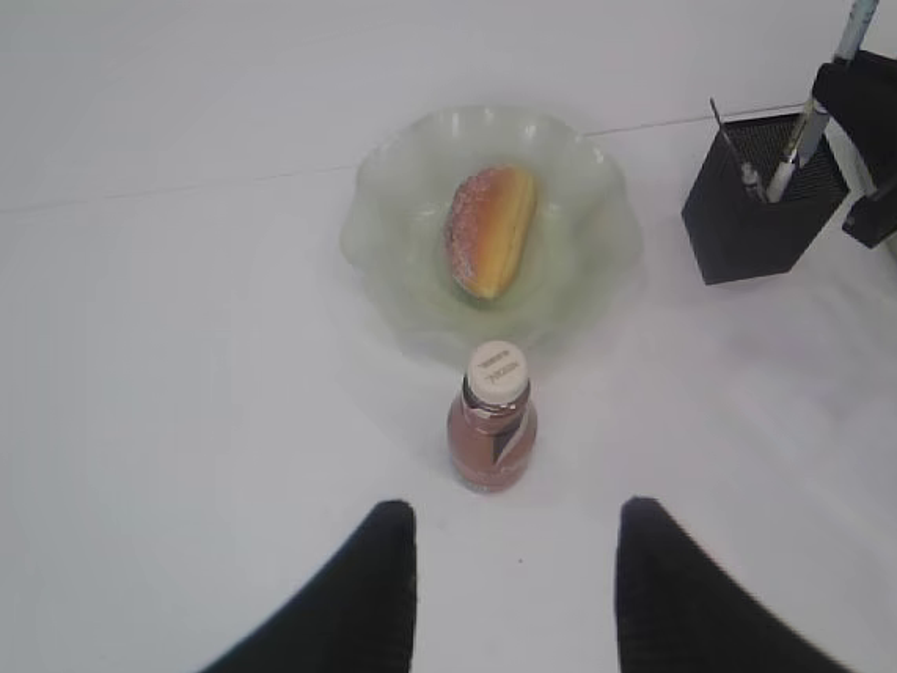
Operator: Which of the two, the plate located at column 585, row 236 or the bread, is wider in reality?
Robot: The plate.
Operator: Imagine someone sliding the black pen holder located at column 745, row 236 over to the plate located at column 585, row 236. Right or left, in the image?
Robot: Left.
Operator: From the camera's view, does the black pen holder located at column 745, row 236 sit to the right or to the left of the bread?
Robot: Right.
